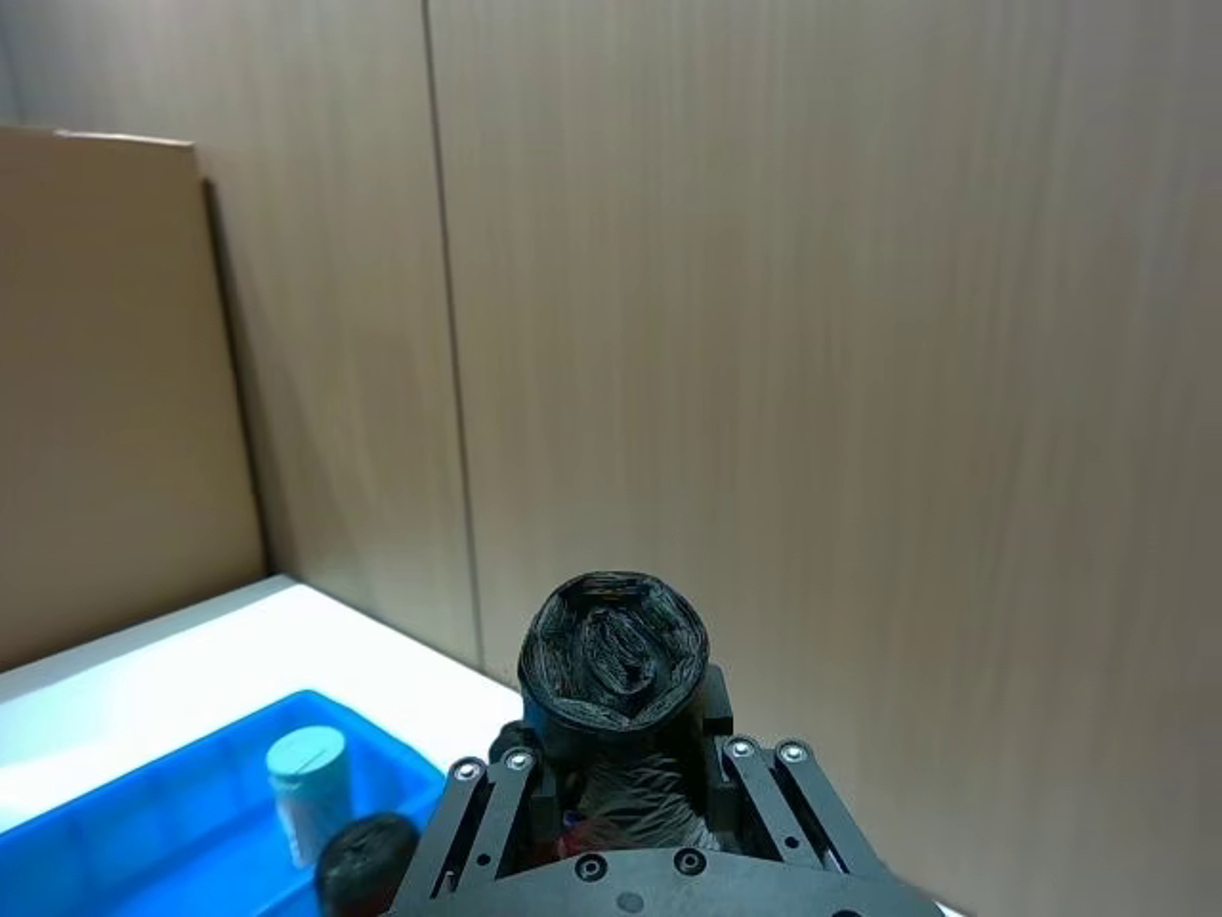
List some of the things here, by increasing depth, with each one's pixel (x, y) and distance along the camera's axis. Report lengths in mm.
blue plastic tray: [193, 831]; 517 mm
cardboard box: [126, 497]; 824 mm

